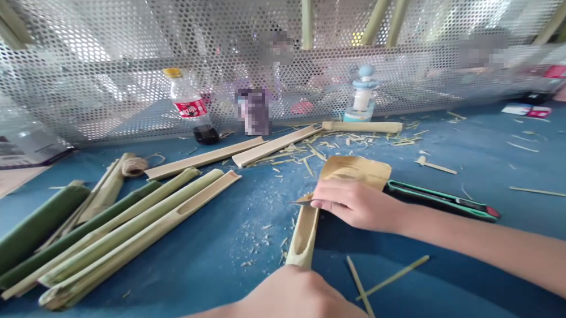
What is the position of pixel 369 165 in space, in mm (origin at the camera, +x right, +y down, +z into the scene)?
(154, 15, 315)

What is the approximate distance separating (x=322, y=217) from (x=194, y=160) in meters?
0.30

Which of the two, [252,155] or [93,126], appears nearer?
[252,155]

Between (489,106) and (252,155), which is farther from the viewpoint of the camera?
(489,106)

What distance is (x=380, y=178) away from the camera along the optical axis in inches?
11.96

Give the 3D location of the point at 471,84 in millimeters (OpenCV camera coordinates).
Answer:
(900, -472, 792)

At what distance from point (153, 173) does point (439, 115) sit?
834 millimetres

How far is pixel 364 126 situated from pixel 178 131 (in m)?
0.55

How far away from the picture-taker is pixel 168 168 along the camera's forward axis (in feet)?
1.27

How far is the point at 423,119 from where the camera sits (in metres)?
0.54

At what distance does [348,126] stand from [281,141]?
20.0 centimetres

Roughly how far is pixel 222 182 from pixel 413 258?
314 millimetres

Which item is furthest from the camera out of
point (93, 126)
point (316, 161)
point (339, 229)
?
point (93, 126)

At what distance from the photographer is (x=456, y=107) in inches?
23.88

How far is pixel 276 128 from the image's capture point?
0.54m

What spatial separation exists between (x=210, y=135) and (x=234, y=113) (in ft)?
0.34

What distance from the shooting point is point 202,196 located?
0.32m

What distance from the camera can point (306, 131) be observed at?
0.50 meters

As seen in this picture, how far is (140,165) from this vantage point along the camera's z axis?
1.286 feet

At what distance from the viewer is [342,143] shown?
1.500ft

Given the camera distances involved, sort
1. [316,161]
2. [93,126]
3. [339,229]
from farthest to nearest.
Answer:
[93,126]
[316,161]
[339,229]

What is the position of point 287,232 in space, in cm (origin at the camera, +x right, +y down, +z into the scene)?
(0.7, 13.8, 26.9)
